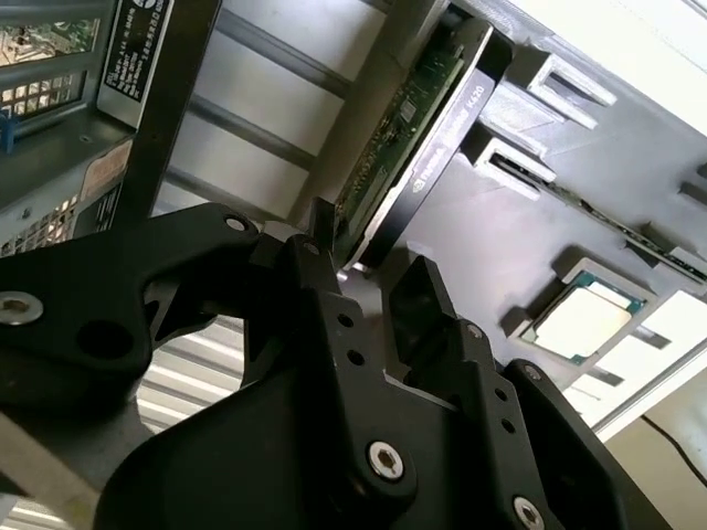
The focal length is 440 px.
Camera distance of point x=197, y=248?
9.4 cm

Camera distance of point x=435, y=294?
13.1 cm

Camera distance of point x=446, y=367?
10.9 cm

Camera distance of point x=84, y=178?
16.1 cm

